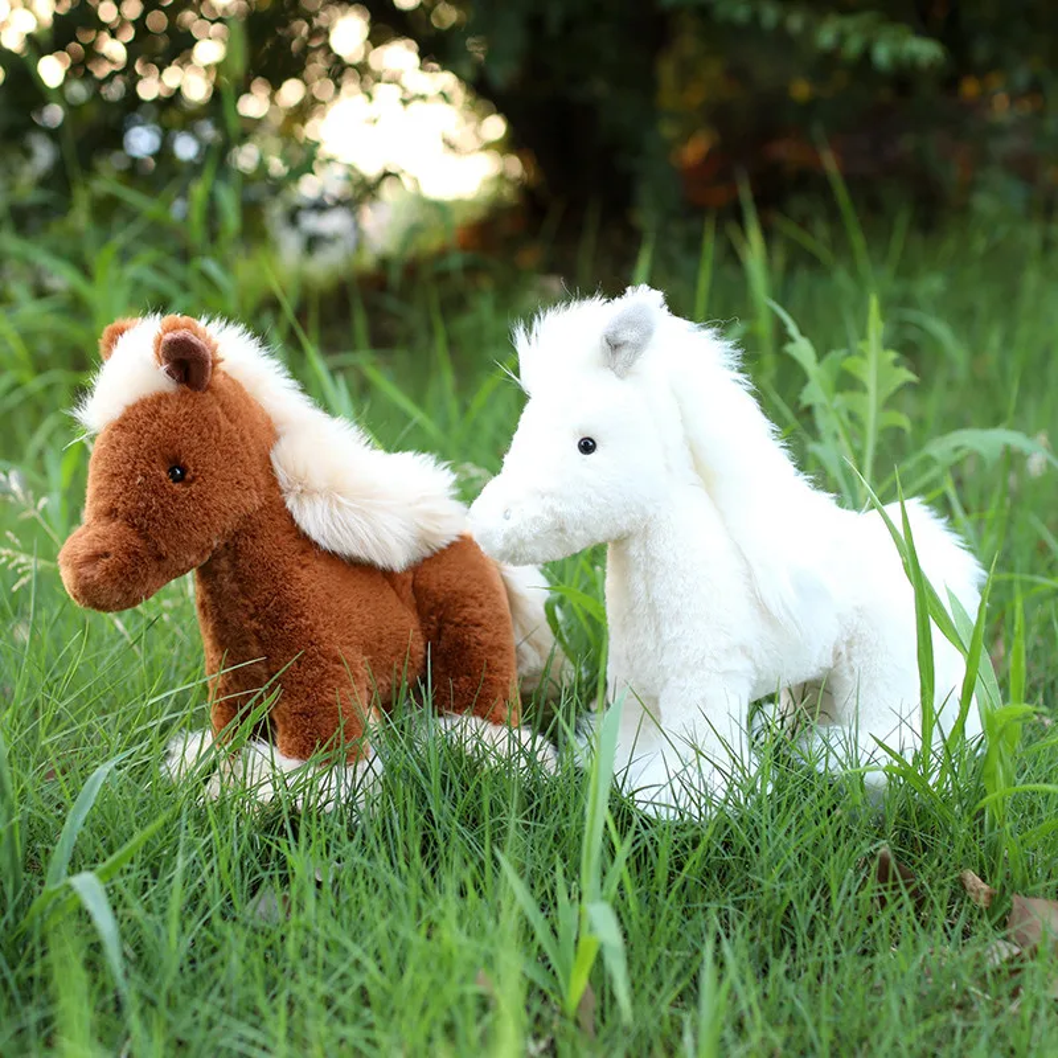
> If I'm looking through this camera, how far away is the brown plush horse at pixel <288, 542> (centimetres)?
98.8
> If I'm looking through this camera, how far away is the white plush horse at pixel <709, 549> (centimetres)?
96.4
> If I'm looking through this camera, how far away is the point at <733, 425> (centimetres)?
96.7
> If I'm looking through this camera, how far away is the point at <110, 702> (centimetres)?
108.6
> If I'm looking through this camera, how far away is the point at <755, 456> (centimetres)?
97.2
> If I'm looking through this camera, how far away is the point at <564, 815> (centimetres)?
96.9
